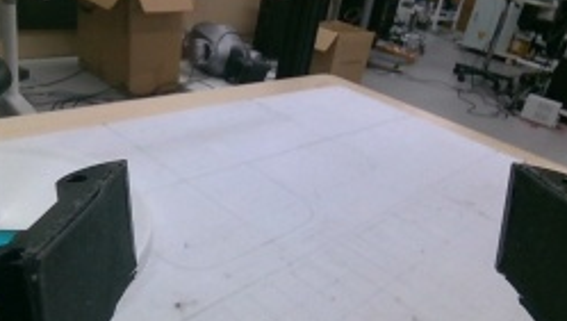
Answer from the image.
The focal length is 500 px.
Input: Point (258, 126) or point (417, 281): which one is farther away from the camera?
A. point (417, 281)
B. point (258, 126)
Output: B.
Input: Camera distance of point (278, 208)?
A. 808mm
B. 399mm
Output: B.
Input: In the actual world, point (417, 281) is how far from point (420, 85)?
A. 3272mm
B. 1891mm
Output: A.
Input: Identify whichever of point (297, 215) and point (190, 313) lies farther from the camera.
A. point (190, 313)
B. point (297, 215)
Output: B.
Input: How far are point (258, 126) and point (190, 313) from each other?
A. 299mm
B. 420mm
C. 590mm
Output: A.
Input: does point (420, 85) sit closer to the lens than point (331, 219) does
A. No
B. Yes
Output: A.
Input: Q: distance between point (297, 215) and point (278, 208)?
A. 31mm
B. 121mm
C. 16mm
D. 62mm
Output: C.
